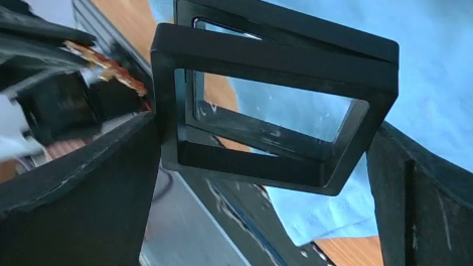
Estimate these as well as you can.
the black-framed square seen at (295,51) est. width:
2.6 in.
